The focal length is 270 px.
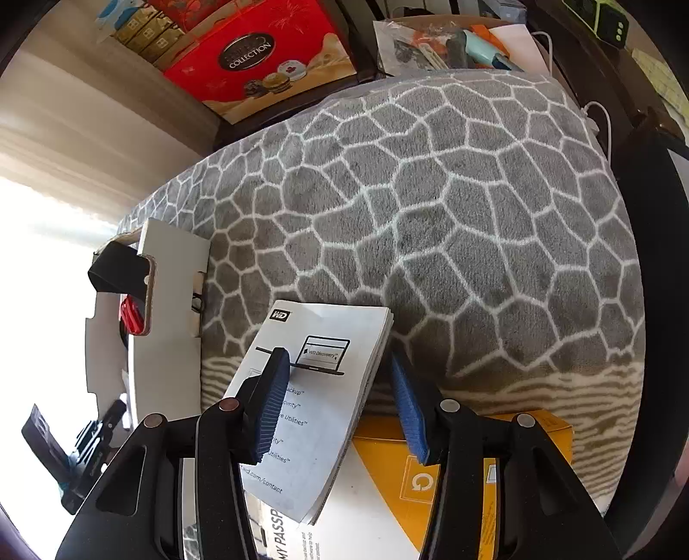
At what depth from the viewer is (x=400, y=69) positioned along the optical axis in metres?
0.323

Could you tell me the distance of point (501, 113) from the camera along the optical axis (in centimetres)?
12.4

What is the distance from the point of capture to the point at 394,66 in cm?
32.2

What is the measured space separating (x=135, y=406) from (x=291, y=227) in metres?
0.162

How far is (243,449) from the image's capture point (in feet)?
0.205

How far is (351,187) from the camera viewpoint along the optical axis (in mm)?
157

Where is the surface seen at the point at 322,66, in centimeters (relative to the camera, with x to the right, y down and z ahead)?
(-3.0, -43.2, 38.7)

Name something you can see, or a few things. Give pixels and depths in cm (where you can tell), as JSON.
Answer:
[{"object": "white WD booklet", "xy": [319, 388], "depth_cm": 11.1}, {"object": "red gift box", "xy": [263, 56]}, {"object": "cardboard box", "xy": [168, 293], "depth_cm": 16.1}, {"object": "grey honeycomb blanket", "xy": [452, 207], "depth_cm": 13.2}]

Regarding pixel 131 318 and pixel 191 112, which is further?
pixel 191 112

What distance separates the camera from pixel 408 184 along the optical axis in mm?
143

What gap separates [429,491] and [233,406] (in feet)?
0.264

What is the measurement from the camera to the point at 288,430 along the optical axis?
4.03 inches

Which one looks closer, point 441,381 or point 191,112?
point 441,381

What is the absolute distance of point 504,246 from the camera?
118 millimetres

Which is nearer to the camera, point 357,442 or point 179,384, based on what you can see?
point 357,442

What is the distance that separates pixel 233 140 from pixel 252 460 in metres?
0.642

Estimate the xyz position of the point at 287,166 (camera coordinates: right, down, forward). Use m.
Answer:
(-0.038, -0.090, 0.181)

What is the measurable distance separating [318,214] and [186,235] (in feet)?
0.341
